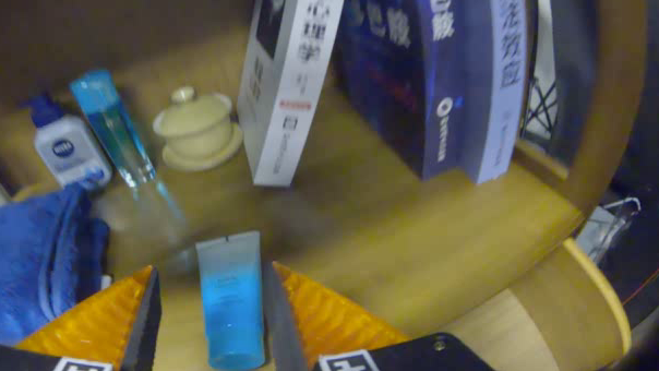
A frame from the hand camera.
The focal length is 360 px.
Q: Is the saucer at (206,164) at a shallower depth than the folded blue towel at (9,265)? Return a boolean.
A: False
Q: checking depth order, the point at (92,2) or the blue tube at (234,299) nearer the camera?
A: blue tube at (234,299)
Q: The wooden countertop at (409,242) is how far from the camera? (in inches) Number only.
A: 9.7
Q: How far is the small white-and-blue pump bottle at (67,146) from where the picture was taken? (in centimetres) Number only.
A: 27.6
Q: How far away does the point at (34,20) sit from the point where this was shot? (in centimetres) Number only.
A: 23.6
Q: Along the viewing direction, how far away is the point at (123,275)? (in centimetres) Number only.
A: 23.7
